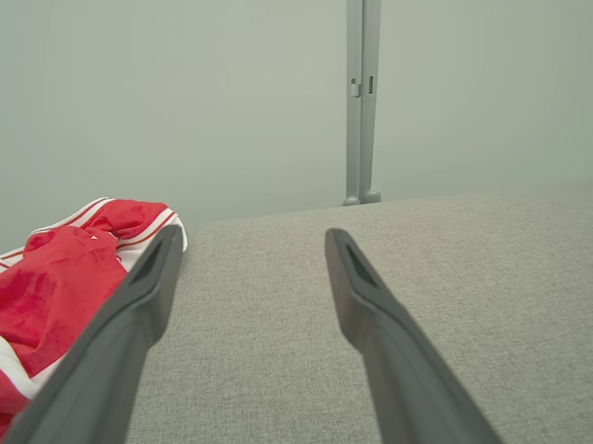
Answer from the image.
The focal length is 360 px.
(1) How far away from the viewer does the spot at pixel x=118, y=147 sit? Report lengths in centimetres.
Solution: 67.0 centimetres
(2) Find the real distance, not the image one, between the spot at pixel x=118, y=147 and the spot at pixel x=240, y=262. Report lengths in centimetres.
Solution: 46.6 centimetres
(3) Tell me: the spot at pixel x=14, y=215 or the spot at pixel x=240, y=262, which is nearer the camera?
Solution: the spot at pixel x=240, y=262
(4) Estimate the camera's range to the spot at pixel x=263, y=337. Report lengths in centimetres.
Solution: 27.7 centimetres
